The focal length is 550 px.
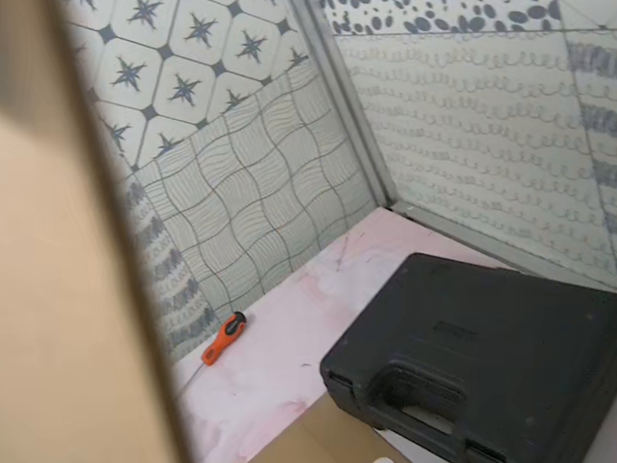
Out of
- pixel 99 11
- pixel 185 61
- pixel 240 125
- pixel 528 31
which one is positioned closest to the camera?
pixel 528 31

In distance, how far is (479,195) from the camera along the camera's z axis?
0.735 meters

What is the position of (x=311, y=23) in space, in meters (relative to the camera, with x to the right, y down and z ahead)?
(0.002, -0.287, 0.801)

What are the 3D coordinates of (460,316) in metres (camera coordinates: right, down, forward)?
(0.144, 0.075, 0.569)

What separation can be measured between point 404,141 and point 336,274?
203 millimetres

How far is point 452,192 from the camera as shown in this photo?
78.2 cm

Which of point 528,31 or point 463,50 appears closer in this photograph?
point 528,31

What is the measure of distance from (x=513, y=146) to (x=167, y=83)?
1.445 feet

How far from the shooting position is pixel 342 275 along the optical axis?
2.636 feet

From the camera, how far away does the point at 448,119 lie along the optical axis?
0.694 m

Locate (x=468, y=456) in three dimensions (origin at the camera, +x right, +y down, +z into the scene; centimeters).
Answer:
(12.3, 16.5, 47.2)

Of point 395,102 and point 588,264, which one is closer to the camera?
point 588,264

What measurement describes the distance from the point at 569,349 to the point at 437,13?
334 millimetres

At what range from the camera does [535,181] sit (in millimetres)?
632

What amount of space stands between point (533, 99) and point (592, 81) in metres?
0.070

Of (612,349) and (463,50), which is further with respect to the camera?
(463,50)

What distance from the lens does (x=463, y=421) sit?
480 mm

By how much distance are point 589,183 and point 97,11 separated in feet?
1.930

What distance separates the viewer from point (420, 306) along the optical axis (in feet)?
1.973

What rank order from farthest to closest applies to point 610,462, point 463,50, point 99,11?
point 99,11, point 463,50, point 610,462

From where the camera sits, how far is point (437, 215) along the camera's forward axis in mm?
855

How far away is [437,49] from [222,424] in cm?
48.1

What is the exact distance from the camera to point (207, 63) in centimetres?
75.5
